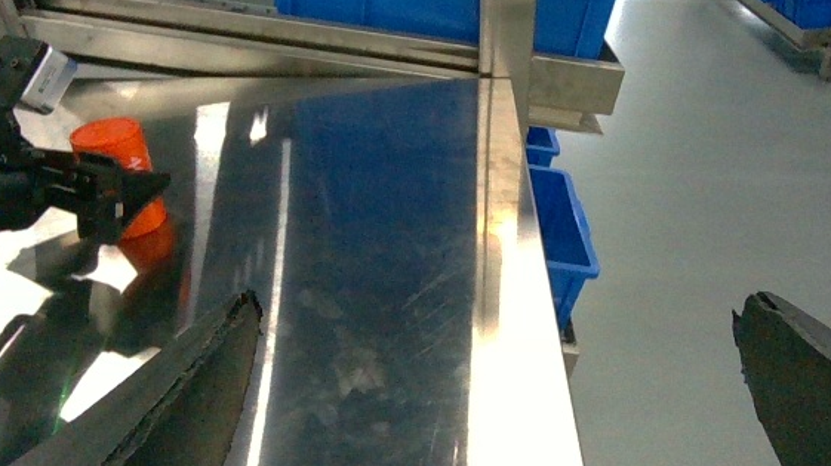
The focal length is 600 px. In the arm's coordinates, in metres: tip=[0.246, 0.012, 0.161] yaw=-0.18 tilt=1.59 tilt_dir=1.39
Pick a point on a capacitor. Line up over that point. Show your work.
Capacitor: at (108, 142)
Where the gripper would land: below the image
Offset right in the image ≈ -0.246 m
Offset up in the image ≈ 0.297 m
Image right, in the arm's axes = (cos(yaw), sin(yaw)) = (cos(-0.18), sin(-0.18)) = (0.984, -0.179)
Image up, in the arm's axes = (-sin(yaw), cos(yaw)) = (0.179, 0.984)
Move = offset right × image right + offset up × image up = -0.246 × (0.984, -0.179) + 0.297 × (0.179, 0.984) = (-0.189, 0.336) m
Goal = tip + move = (0.246, 0.012) + (-0.189, 0.336) = (0.057, 0.348) m
Distance to move = √((-0.189)² + 0.336²) = 0.386 m
Already lined up (within 0.02 m)? 0.386 ≥ 0.02, so no
